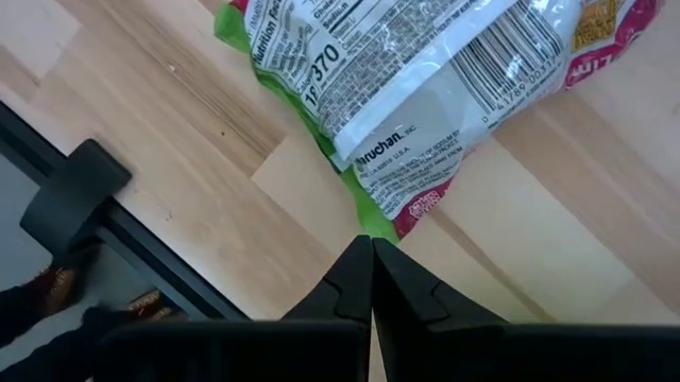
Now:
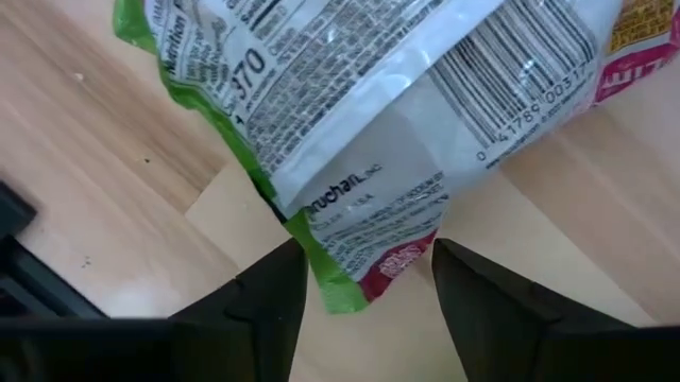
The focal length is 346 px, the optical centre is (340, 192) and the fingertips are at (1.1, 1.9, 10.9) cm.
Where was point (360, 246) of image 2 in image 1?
[396, 190]
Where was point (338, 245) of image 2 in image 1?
[380, 190]
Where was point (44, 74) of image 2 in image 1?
[145, 66]
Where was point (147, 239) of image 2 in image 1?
[219, 197]
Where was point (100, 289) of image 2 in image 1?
[180, 238]
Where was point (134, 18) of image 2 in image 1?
[228, 23]
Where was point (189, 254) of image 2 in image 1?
[253, 209]
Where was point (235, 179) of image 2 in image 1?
[292, 148]
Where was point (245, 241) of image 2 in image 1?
[299, 198]
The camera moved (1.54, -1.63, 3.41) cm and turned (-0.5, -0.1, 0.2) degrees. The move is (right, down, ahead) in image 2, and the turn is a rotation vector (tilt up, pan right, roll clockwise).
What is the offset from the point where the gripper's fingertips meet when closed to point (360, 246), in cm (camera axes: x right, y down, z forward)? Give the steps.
Match in image 1: (396, 190)
Lens distortion: small
Corrected for the turn = (396, 190) rotated by (0.5, 0.1, -0.2) degrees = (397, 187)
Parallax in y = 187 - 246 = -59 px
Pixels from centre = 187 - 192 = -5 px
Depth = (focal length * move down - pixels from centre * move ahead) / parallax = (346 * (-1.63) - (-5) * 3.41) / (-59) = (-563.98 - (-17.05)) / (-59) = -546.93 / (-59) = 9.3 cm
Right of the camera = (x - centre x) * depth / focal length = (360 - 340) * 9.3 / 346 = 0.5 cm
Down from the camera = (y - centre y) * depth / focal length = (246 - 192) * 9.3 / 346 = 1.5 cm
Offset = (right, down, depth) - fingertips = (0.5, 1.5, 9.3) - (1.1, 1.9, 10.9) = (-0.6, -0.4, -1.6) cm
Between the fingers? yes
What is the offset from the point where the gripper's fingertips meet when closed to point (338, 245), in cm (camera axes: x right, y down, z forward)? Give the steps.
Match in image 1: (380, 190)
Lens distortion: small
Corrected for the turn = (380, 190) rotated by (0.5, 0.1, -0.2) degrees = (381, 187)
Parallax in y = 187 - 245 = -58 px
Pixels from centre = 187 - 192 = -5 px
Depth = (focal length * move down - pixels from centre * move ahead) / parallax = (346 * (-1.63) - (-5) * 3.41) / (-58) = (-563.98 - (-17.05)) / (-58) = -546.93 / (-58) = 9.4 cm
Right of the camera = (x - centre x) * depth / focal length = (338 - 340) * 9.4 / 346 = -0.1 cm
Down from the camera = (y - centre y) * depth / focal length = (245 - 192) * 9.4 / 346 = 1.4 cm
Offset = (right, down, depth) - fingertips = (-0.1, 1.4, 9.4) - (1.1, 1.9, 10.9) = (-1.2, -0.5, -1.5) cm
Between the fingers? yes
